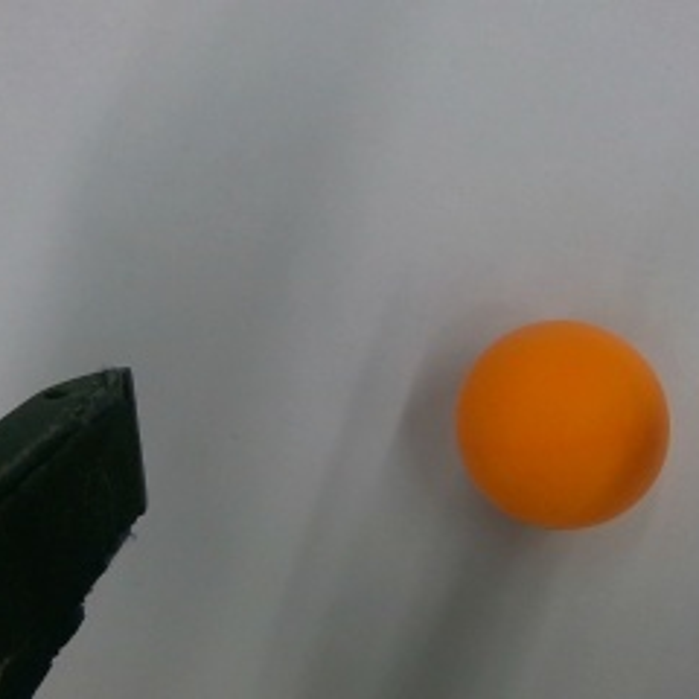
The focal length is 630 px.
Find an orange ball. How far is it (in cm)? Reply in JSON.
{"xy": [563, 423], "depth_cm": 11.1}
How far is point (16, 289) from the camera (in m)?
0.17
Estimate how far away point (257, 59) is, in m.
0.16
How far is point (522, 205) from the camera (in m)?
0.15
